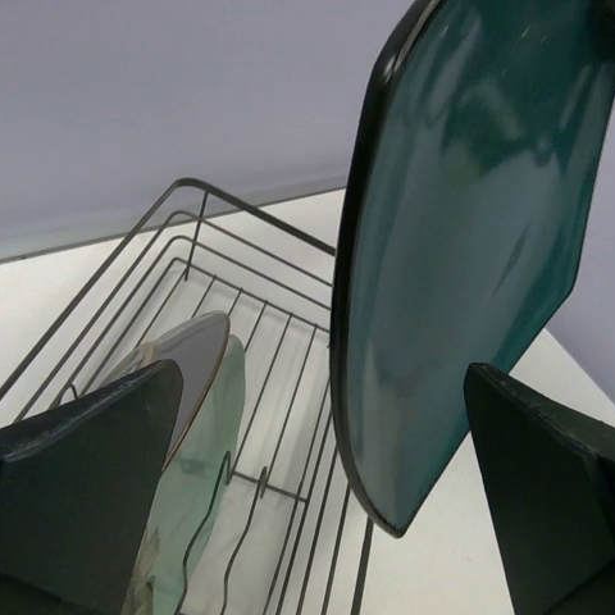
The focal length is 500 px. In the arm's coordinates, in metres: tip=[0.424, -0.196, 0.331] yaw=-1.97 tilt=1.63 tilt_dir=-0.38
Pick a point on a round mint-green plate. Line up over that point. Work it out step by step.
Round mint-green plate: pixel (212, 449)
Spot straight below the gripper: (162, 588)
Offset right in the picture ~ 0.009 m
Offset up in the picture ~ 0.084 m
Picture right, in the arm's axes = (cos(yaw), sin(yaw)) = (cos(-1.97), sin(-1.97)) = (-0.389, -0.921)
Picture up, in the arm's axes = (-sin(yaw), cos(yaw)) = (0.921, -0.389)
Move = offset right * picture right + offset up * picture up = 0.009 * (-0.389, -0.921) + 0.084 * (0.921, -0.389) = (0.074, -0.041) m
Goal = tip + move = (0.424, -0.196) + (0.074, -0.041) = (0.498, -0.237) m
Distance to move = sqrt(0.074**2 + (-0.041)**2) = 0.085 m
Already lined up (within 0.02 m)? 0.085 >= 0.02, so no
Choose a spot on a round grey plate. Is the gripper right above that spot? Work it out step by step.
Round grey plate: pixel (186, 352)
Spot straight below the gripper: (162, 588)
Offset right in the picture ~ -0.030 m, after correcting for the viewing angle (in raw pixels, the point is right of the landing spot)
Offset up in the picture ~ 0.090 m
Picture right, in the arm's axes = (cos(yaw), sin(yaw)) = (cos(-1.97), sin(-1.97)) = (-0.389, -0.921)
Picture up, in the arm's axes = (-sin(yaw), cos(yaw)) = (0.921, -0.389)
Move = offset right * picture right + offset up * picture up = -0.030 * (-0.389, -0.921) + 0.090 * (0.921, -0.389) = (0.095, -0.007) m
Goal = tip + move = (0.424, -0.196) + (0.095, -0.007) = (0.519, -0.203) m
Distance to move = sqrt(0.095**2 + (-0.007)**2) = 0.095 m
Lined up (within 0.02 m)? 0.095 >= 0.02, so no
